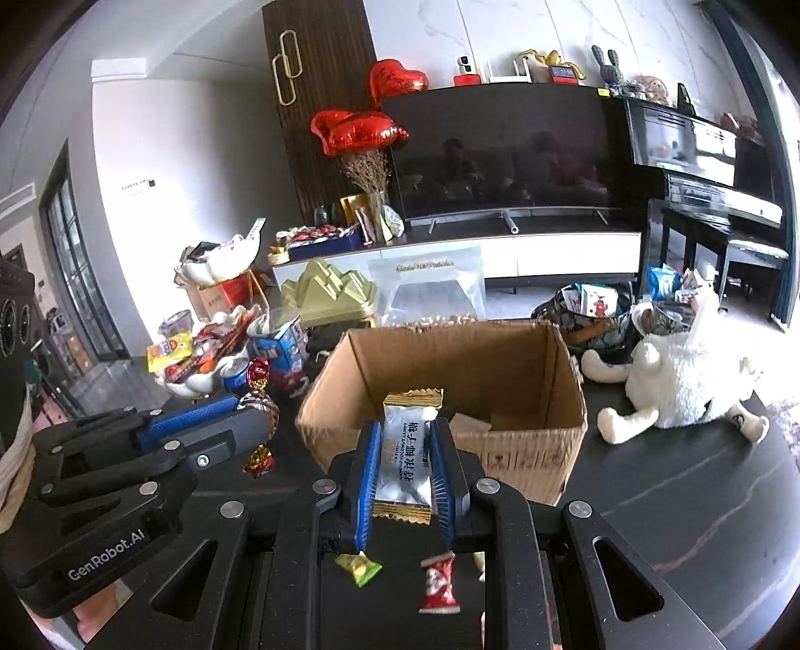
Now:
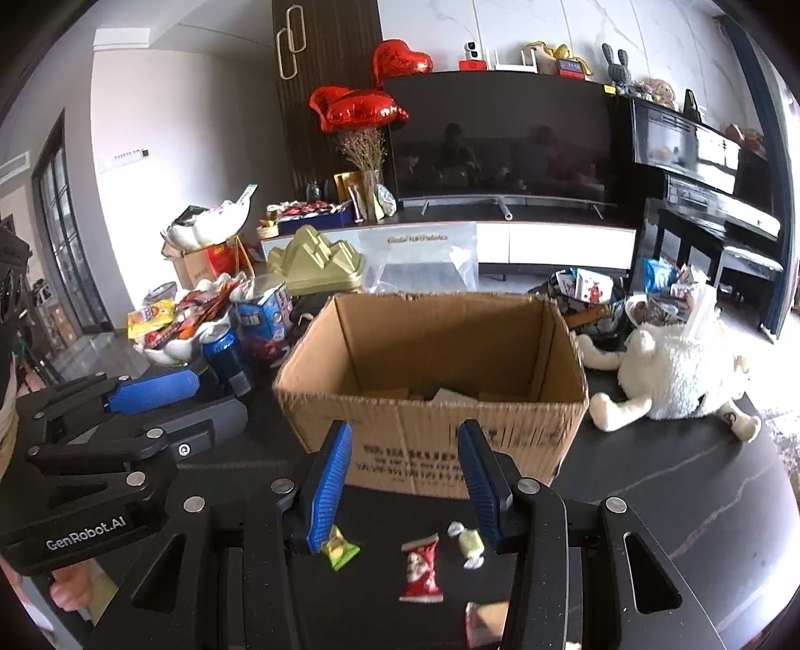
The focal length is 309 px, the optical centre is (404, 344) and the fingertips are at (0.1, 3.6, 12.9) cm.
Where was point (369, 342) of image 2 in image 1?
[384, 372]
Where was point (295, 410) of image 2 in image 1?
[318, 443]
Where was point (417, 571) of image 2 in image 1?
[436, 585]
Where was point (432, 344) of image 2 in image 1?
[444, 372]
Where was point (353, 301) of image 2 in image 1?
[366, 335]
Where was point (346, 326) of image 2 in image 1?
[361, 359]
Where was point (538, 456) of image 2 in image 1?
[544, 476]
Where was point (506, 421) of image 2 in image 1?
[510, 447]
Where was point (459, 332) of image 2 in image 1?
[468, 359]
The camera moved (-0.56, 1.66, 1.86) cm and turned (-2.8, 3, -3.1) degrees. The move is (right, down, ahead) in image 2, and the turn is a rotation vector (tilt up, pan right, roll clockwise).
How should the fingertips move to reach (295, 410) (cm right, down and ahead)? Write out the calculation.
In image 1: (318, 443)
Lens distortion: too large to triangulate
Estimated depth ≈ 22.8 cm
Right of the camera ≈ -8.5 cm
Down from the camera ≈ 5.2 cm
From the fingertips = (right, down, depth) - fingertips = (-8.5, 5.2, 22.8) - (0.1, 3.6, 12.9) = (-8.6, 1.6, 9.9) cm
Between the fingers? no
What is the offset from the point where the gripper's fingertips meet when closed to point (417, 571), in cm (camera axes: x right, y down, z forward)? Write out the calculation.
In image 1: (436, 585)
Lens distortion: too large to triangulate
Estimated depth ≈ 20.7 cm
Right of the camera ≈ 1.1 cm
Down from the camera ≈ 19.0 cm
From the fingertips = (right, down, depth) - fingertips = (1.1, 19.0, 20.7) - (0.1, 3.6, 12.9) = (1.0, 15.4, 7.8) cm
Between the fingers? no
